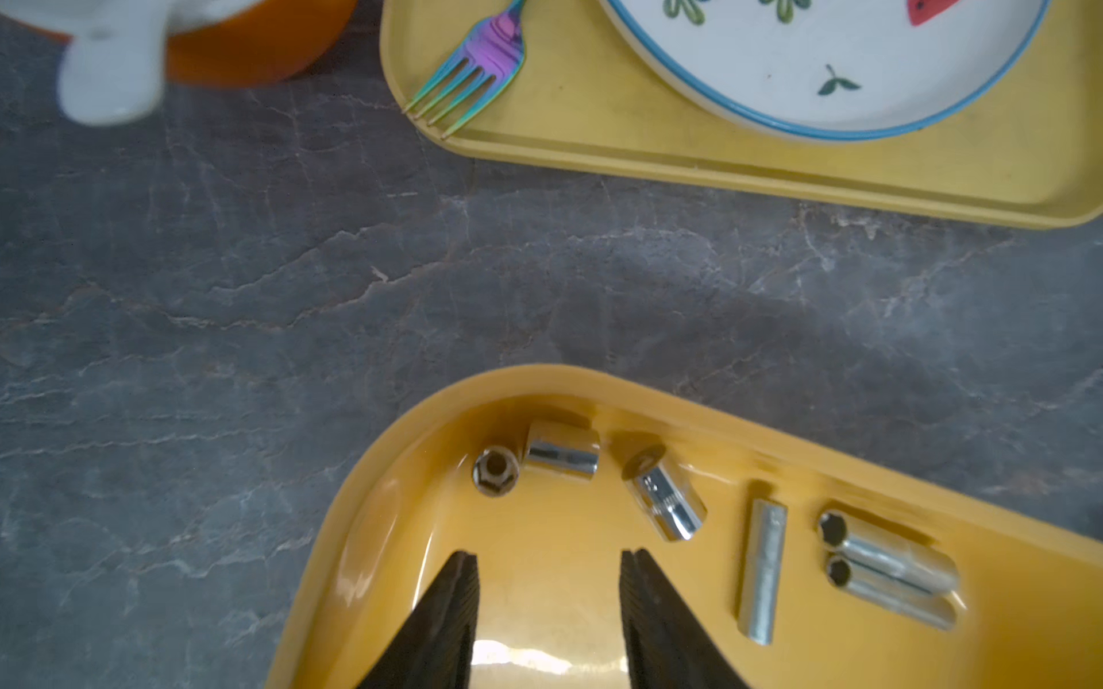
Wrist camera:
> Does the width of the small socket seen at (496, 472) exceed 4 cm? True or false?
False
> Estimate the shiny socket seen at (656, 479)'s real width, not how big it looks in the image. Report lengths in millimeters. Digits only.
18
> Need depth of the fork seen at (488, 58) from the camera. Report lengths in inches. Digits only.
5.8
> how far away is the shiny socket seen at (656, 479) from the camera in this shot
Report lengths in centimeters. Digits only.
13.1
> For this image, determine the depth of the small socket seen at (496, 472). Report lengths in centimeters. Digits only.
12.6
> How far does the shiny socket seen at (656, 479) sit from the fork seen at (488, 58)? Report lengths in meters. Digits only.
0.159
